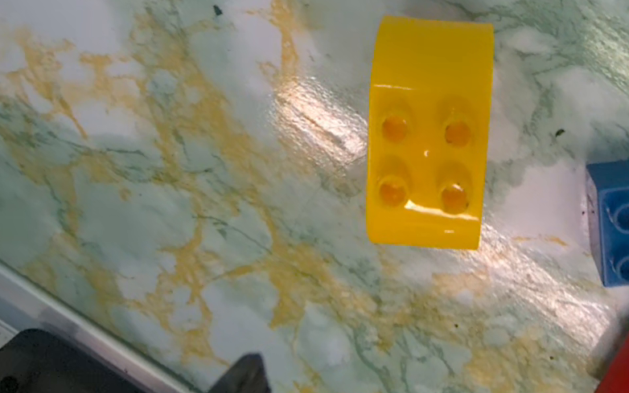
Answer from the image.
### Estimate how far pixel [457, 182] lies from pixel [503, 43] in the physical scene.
2.0 inches.

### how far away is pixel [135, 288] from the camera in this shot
9.0 inches.

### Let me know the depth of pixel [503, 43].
6.3 inches.

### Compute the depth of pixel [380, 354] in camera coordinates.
8.5 inches.

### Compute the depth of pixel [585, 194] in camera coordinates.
6.8 inches.

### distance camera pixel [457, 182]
5.5 inches.

